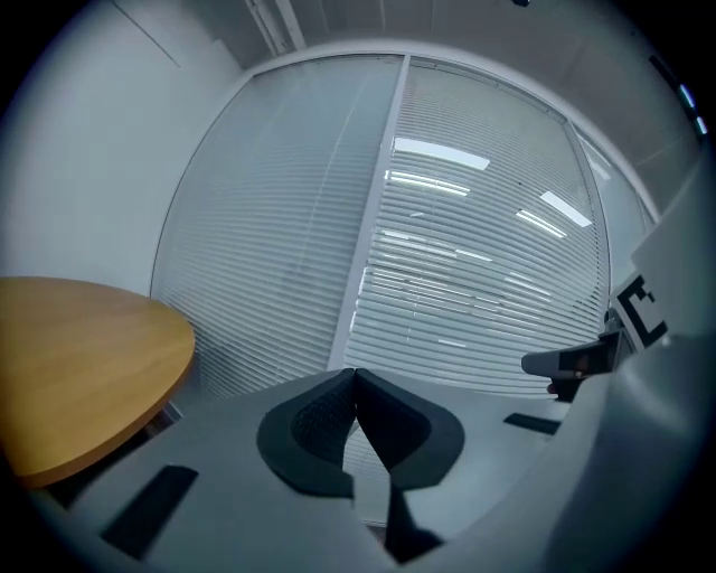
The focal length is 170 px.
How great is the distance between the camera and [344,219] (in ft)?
1.392

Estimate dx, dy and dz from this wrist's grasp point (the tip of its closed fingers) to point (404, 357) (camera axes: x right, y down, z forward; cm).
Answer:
(10.7, 12.2, 27.6)

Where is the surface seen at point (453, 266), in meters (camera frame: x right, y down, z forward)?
(0.241, -0.048, 0.388)

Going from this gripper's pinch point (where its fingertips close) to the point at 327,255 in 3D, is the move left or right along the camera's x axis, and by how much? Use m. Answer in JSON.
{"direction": "left", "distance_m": 0.085}

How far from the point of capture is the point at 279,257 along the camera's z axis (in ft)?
1.430

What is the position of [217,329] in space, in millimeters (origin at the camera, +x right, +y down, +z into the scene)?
(-448, 140, 442)

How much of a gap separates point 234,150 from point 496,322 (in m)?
1.095

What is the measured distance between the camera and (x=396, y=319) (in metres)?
0.394

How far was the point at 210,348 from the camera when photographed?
441 mm

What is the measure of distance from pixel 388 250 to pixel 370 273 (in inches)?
2.89

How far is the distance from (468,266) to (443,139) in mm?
433

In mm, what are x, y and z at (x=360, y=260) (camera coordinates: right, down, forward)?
(8, -63, 406)

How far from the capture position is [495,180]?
0.387m

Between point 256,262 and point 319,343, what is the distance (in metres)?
0.290

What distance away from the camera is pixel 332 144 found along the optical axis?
0.445 m

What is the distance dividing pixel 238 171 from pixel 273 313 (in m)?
0.540

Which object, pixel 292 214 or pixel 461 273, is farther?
pixel 292 214

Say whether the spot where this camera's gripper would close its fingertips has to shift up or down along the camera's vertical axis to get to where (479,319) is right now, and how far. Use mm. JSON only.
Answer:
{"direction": "down", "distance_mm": 32}

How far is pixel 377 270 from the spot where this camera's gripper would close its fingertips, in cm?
31.1

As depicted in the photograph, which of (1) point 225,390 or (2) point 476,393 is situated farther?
(1) point 225,390

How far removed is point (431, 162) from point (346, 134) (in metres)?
0.289

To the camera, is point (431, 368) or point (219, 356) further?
point (219, 356)

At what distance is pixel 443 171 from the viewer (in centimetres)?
40.5

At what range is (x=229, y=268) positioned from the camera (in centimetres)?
45.0

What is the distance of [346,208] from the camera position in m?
0.425
